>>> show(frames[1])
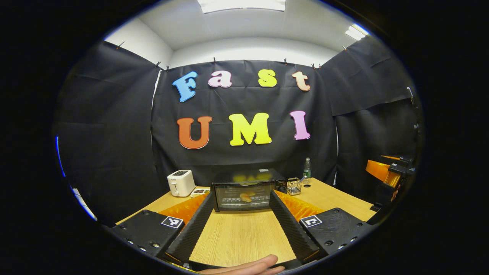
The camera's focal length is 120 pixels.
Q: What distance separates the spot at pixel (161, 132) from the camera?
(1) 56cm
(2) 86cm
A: (2) 86cm
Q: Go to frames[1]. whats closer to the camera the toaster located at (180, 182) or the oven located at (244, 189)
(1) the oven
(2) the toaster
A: (1) the oven
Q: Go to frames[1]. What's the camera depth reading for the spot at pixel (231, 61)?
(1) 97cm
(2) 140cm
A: (1) 97cm
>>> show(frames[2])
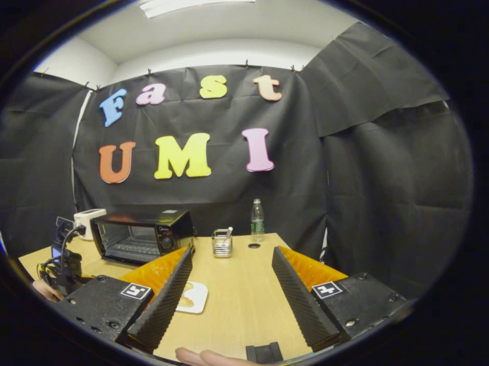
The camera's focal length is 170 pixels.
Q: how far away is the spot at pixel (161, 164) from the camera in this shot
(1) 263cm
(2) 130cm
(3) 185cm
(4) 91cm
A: (4) 91cm
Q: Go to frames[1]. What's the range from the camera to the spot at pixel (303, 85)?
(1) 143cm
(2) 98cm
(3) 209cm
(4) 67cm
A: (2) 98cm
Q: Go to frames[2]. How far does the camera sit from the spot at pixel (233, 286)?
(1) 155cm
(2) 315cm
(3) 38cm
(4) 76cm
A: (3) 38cm
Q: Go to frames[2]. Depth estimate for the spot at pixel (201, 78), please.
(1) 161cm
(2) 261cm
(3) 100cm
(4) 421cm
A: (3) 100cm
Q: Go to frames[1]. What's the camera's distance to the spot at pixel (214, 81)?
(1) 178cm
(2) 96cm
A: (2) 96cm
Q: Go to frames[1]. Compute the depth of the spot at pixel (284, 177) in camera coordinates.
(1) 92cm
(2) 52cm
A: (1) 92cm
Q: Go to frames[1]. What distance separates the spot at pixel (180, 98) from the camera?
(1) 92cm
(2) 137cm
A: (1) 92cm
